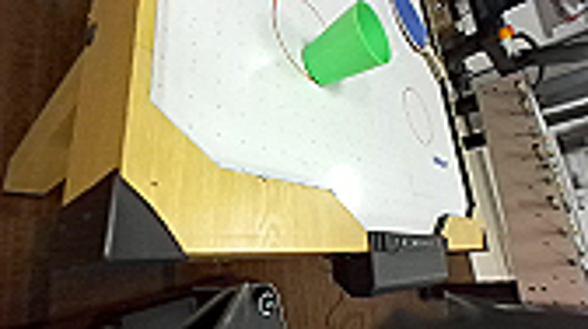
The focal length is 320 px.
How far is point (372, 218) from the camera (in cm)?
41.6
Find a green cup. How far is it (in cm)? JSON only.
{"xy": [348, 50], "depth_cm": 34.9}
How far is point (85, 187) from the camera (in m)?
0.228
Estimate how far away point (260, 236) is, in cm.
25.2
